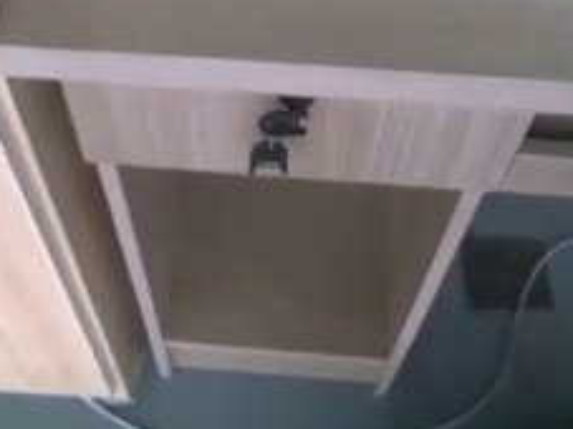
Q1. Estimate the distance that separates the key at (283, 127) and the spot at pixel (74, 412). Use mm.
A1. 672 mm

Q2. In this image, which is closer: the key at (283, 127) or the spot at pixel (450, 397)?
A2. the key at (283, 127)

Q3. Between the spot at pixel (450, 397) and the spot at pixel (16, 324), how far is it in mm?
A3. 545 mm

